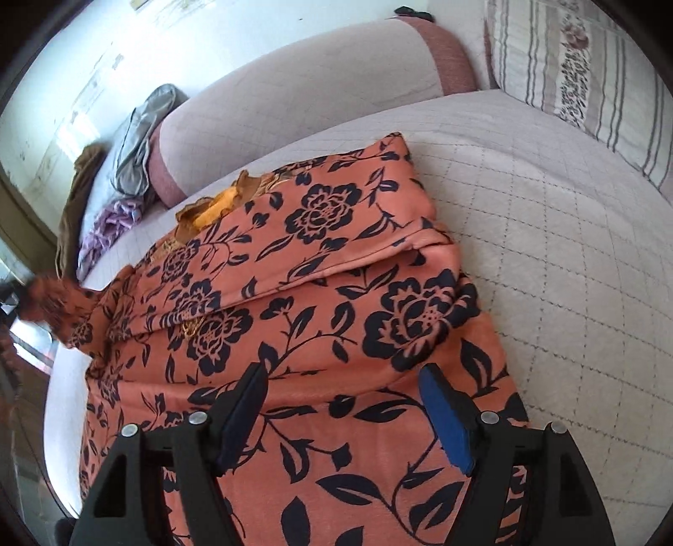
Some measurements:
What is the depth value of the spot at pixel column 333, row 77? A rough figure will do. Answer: 38 centimeters.
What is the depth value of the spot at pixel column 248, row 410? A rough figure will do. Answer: 9 centimeters.
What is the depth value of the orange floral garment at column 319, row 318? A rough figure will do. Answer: 19 centimeters.
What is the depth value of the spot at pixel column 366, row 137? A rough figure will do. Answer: 41 centimeters.
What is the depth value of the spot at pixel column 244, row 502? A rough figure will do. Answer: 13 centimeters.
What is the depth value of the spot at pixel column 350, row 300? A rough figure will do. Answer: 19 centimeters.
